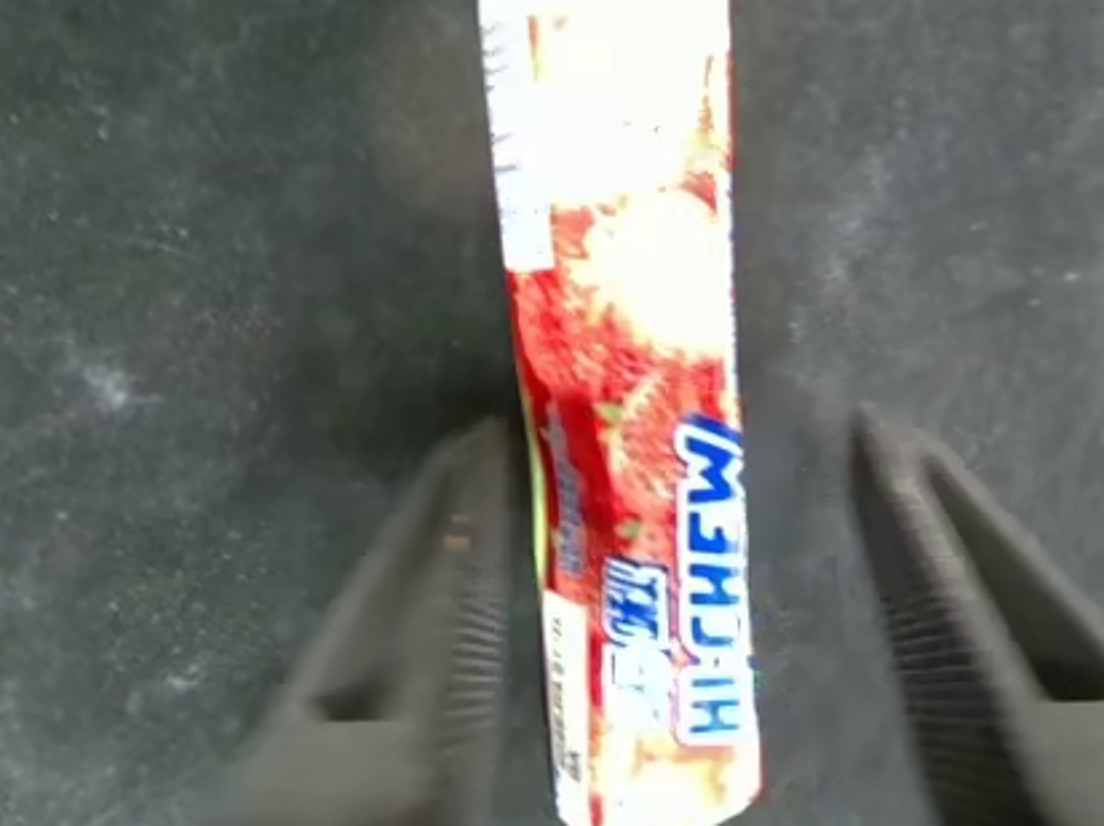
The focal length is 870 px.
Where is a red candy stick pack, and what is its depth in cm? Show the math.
Location: (637, 455)
Endpoints: (529, 432), (740, 423)
Span in the image = √((740 − 529)² + (432 − 423)²) = 211 px
Physical span ≈ 2.6 cm
Distance = focal length × physical span ÷ span in the image = 870 × 2.6 ÷ 211 = 10.7 cm
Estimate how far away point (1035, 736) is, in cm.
7.2
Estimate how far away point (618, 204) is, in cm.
9.7
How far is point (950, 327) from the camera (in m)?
0.16
